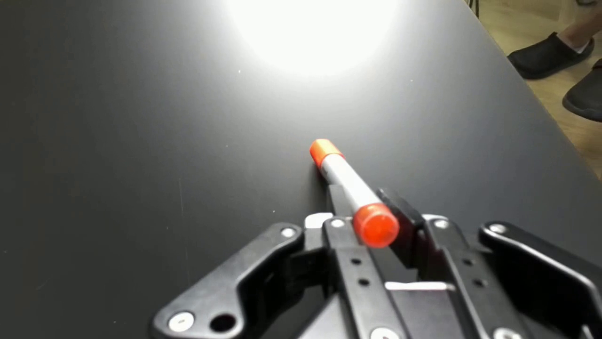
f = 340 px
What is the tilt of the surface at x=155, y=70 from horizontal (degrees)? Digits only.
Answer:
0
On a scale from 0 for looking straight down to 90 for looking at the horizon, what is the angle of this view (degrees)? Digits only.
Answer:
24
